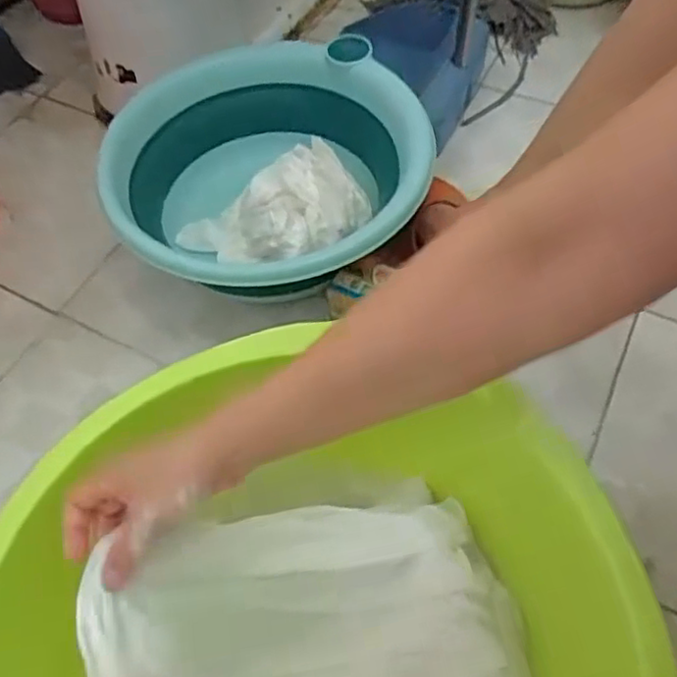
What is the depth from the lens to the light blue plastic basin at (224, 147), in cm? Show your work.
Edges: (95, 170), (432, 170)
True size parallel to the image plane ≈ 39.9 cm
Size in pixels = 432 - 95 = 337 px
Focal length ≈ 640 px
Distance = focal length · true size / size in pixels = 640 · 39.9 / 337 = 75.8 cm
